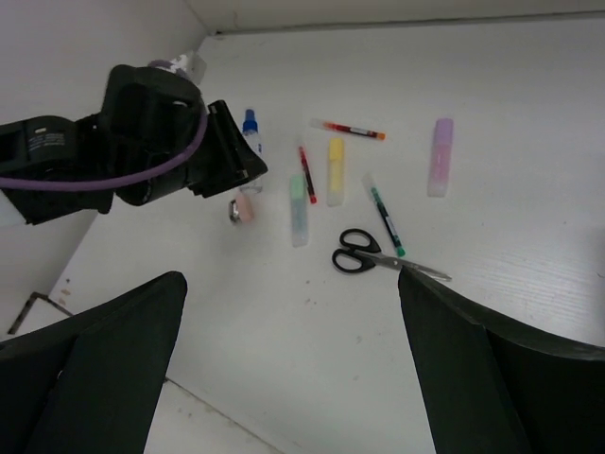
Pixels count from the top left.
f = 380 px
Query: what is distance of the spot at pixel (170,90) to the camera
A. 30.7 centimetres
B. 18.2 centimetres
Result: A
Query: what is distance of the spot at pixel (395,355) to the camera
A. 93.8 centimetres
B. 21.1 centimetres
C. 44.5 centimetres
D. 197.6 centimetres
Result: C
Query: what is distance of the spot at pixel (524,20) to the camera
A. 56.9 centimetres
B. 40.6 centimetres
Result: A
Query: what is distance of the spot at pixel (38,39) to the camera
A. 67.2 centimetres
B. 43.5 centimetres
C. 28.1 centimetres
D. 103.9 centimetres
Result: A
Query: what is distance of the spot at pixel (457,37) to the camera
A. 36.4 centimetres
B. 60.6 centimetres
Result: B
